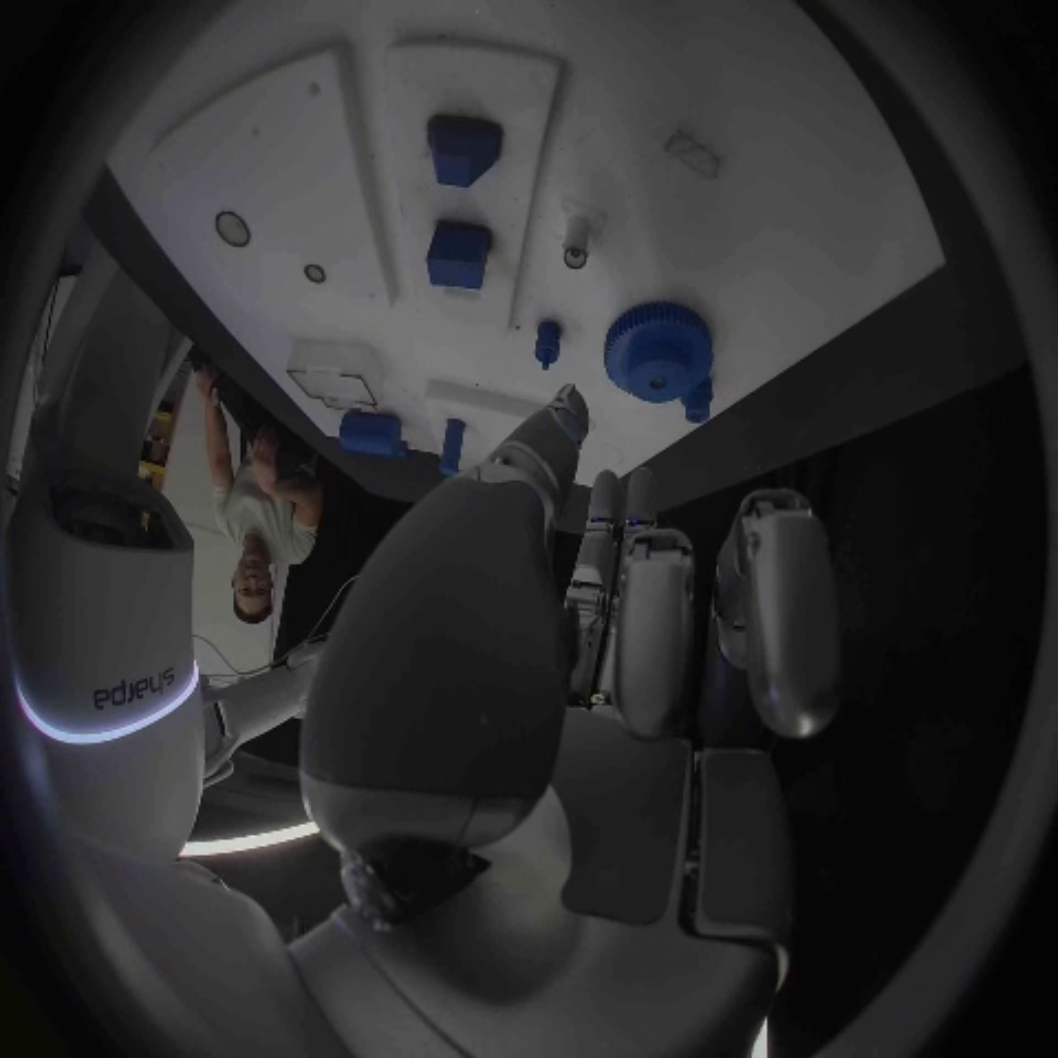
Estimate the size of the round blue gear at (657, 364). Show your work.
True size: about 4.8 cm
Edge pixels: (657, 303), (657, 402)
Apparent size = 402 - 303 = 99 px
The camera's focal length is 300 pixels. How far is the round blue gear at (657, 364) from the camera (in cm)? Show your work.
Depth = focal length * true size / apparent size = 300 * 4.8 / 99 = 14.5 cm
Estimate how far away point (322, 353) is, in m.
0.170
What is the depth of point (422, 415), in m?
0.269
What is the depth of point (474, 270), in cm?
9.8
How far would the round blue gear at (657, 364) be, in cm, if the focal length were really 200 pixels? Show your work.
Depth = focal length * true size / apparent size = 200 * 4.8 / 99 = 9.7 cm
